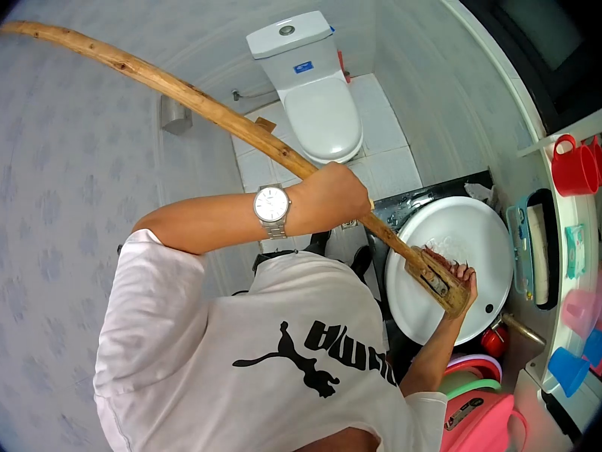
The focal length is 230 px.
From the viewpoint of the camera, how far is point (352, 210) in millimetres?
289

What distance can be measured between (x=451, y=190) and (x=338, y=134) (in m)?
0.635

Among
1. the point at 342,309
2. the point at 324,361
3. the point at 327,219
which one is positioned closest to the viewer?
the point at 324,361

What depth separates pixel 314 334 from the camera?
10.59 inches

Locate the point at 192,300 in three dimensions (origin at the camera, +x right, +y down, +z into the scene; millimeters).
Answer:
(-127, 88, 241)

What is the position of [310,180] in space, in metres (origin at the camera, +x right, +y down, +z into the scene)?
(0.012, -0.054, 0.269)

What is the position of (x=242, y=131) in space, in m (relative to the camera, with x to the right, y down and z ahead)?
(-0.065, -0.108, 0.241)

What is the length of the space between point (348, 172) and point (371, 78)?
1504 mm

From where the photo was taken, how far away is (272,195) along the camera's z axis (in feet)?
0.836

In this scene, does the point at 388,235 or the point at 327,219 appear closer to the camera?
the point at 327,219

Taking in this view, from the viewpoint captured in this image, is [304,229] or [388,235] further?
[388,235]

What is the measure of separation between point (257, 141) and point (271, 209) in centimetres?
8.2

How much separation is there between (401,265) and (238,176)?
122.1 cm

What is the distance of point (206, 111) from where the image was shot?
0.715ft

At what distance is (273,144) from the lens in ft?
0.856

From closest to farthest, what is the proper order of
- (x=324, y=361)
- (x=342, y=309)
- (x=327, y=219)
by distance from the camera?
(x=324, y=361)
(x=327, y=219)
(x=342, y=309)

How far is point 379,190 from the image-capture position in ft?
4.557

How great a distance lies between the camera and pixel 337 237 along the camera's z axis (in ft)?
4.785

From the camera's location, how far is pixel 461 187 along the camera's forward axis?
596 millimetres

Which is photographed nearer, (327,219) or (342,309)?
(327,219)

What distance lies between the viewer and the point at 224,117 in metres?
0.228

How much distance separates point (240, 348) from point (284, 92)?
1.158 metres

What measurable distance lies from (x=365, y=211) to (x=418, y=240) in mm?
468
